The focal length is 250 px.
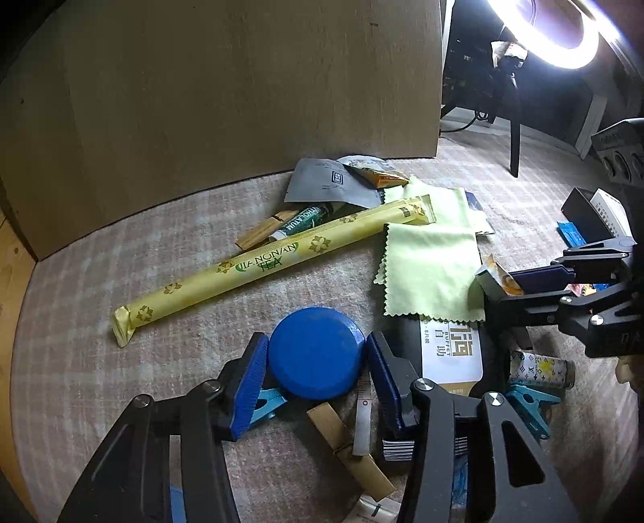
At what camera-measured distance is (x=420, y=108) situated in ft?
0.665

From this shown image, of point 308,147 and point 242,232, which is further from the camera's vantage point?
point 308,147

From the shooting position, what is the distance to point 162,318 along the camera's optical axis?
0.137m

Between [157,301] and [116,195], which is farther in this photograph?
[116,195]

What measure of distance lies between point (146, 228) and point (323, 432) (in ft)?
0.716

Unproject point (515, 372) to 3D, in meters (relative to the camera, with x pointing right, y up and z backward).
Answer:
(0.118, -0.060, -0.104)

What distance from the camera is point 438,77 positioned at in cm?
17.8

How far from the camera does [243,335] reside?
0.134m

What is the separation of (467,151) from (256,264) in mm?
326

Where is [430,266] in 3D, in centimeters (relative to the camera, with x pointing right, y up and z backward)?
(7.1, 0.4, -14.4)

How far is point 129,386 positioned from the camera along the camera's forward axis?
0.111 meters

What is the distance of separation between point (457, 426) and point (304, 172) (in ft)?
0.636

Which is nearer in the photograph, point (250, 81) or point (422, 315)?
point (422, 315)

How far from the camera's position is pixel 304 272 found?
0.519 ft

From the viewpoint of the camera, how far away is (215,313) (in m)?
0.142

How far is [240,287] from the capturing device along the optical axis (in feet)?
0.499

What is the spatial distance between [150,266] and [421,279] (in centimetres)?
19.5

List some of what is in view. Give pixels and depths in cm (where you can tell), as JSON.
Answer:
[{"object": "blue round disc", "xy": [316, 354], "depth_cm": 11.0}, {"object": "tall cardboard box", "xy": [241, 100], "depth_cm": 16.6}, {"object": "grey pouch", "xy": [326, 181], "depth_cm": 18.0}, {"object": "yellow tea stick", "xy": [273, 262], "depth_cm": 14.7}, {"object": "ring lamp", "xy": [555, 31]}, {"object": "white card", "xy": [450, 354], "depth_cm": 11.3}]
